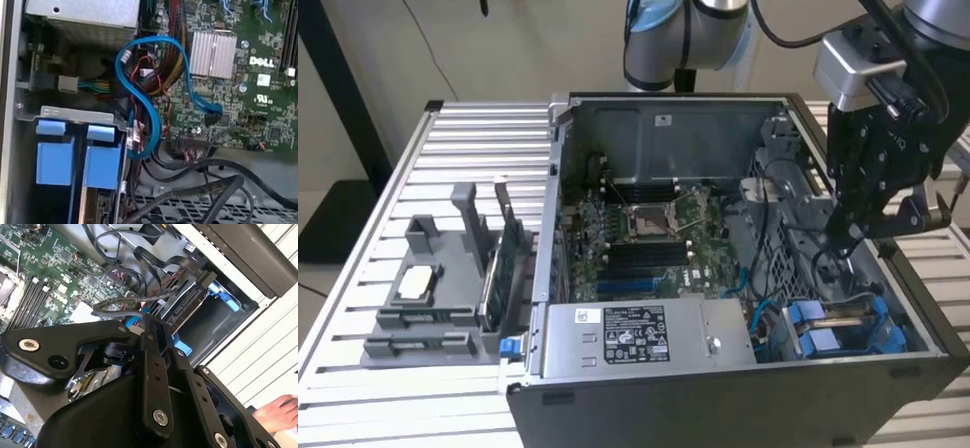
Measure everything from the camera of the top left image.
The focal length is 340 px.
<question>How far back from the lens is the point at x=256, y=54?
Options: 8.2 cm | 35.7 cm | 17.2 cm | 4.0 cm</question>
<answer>35.7 cm</answer>
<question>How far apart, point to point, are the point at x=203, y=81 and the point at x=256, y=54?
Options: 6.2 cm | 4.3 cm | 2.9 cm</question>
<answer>6.2 cm</answer>
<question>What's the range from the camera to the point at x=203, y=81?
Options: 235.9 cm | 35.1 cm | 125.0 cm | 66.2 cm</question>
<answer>35.1 cm</answer>
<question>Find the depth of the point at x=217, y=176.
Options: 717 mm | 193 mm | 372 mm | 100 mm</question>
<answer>372 mm</answer>
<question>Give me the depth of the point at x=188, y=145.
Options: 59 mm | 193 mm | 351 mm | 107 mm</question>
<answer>351 mm</answer>
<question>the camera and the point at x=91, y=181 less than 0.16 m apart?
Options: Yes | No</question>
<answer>No</answer>
